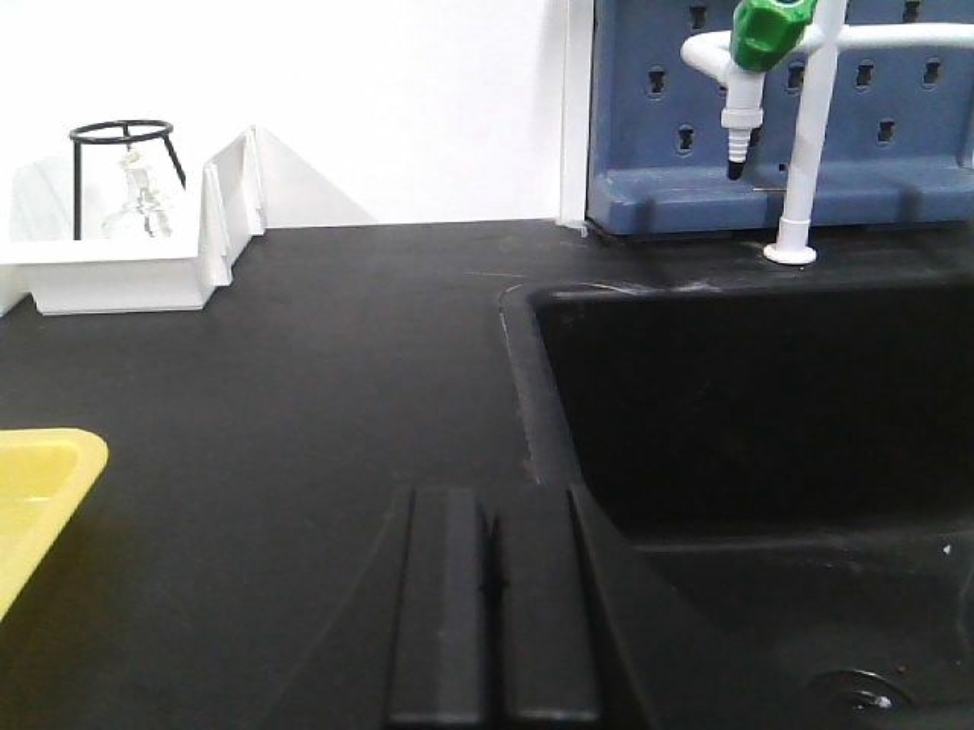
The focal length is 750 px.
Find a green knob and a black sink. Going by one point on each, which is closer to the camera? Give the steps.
Green knob: at (769, 31), depth ≈ 42.3 cm
Black sink: at (761, 412), depth ≈ 70.3 cm
Depths: 42.3 < 70.3
Closer to the camera: green knob
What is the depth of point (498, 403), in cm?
48.5
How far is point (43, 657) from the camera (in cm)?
31.0
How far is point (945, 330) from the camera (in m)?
0.679
